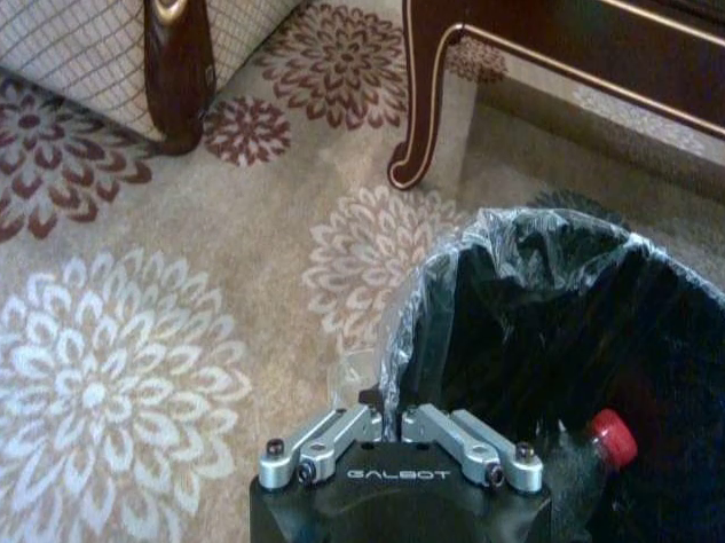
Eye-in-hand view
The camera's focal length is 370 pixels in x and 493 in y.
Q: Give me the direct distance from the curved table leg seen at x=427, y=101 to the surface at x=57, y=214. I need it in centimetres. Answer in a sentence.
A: The distance of the curved table leg seen at x=427, y=101 from the surface at x=57, y=214 is about 74.1 centimetres.
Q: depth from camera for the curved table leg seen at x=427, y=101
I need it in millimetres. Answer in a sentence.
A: Seen from the camera, the curved table leg seen at x=427, y=101 lies at a depth of 762 millimetres.
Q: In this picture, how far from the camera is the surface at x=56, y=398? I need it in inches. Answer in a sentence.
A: Looking through the camera, the surface at x=56, y=398 is about 21.3 inches away.
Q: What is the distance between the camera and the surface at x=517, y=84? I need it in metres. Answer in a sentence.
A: Seen from the camera, the surface at x=517, y=84 lies at a depth of 1.244 metres.
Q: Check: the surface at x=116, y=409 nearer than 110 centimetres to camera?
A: Yes
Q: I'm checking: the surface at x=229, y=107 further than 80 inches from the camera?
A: No
